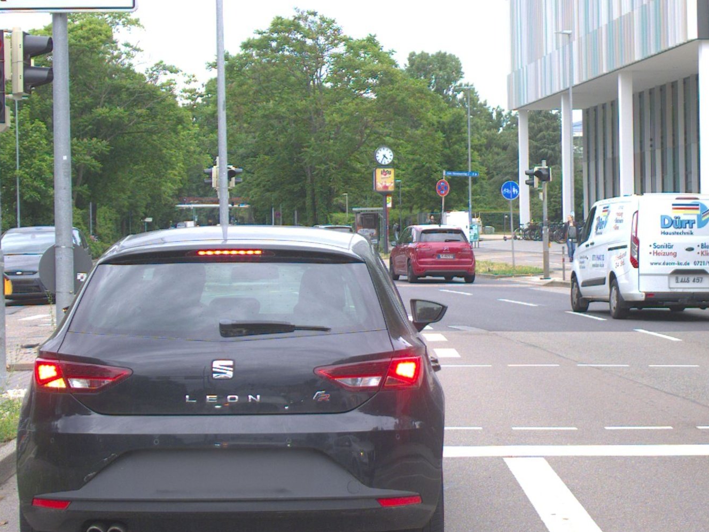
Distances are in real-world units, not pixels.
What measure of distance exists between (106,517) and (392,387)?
120cm

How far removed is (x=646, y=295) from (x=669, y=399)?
514 inches

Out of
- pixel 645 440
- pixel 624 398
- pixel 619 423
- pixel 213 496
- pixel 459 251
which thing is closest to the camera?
pixel 213 496

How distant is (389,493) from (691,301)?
2140 centimetres

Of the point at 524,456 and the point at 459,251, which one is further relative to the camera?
the point at 459,251

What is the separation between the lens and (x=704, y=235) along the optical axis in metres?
27.9

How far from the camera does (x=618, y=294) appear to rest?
30.0 meters

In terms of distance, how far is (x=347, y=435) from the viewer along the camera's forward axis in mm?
6810

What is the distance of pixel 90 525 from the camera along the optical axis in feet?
22.8

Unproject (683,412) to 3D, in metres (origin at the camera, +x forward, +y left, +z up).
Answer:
(14.22, -2.55, -1.13)

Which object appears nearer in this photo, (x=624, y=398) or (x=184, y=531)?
(x=184, y=531)

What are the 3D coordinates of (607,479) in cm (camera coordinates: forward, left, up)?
(1059, -146, -122)

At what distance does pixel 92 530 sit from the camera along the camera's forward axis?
6912 millimetres

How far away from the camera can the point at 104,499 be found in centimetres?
680

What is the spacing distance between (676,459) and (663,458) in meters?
0.08

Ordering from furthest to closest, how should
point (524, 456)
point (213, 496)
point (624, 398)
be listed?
point (624, 398) → point (524, 456) → point (213, 496)

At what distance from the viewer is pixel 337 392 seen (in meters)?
6.97

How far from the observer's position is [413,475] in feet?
22.6

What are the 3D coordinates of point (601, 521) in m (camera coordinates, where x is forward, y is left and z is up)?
(9.10, -1.23, -1.26)

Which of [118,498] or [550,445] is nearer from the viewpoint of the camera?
[118,498]

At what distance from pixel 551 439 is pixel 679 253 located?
15.9 meters

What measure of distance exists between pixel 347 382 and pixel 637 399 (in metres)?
8.69

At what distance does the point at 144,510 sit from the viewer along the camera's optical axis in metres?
6.79
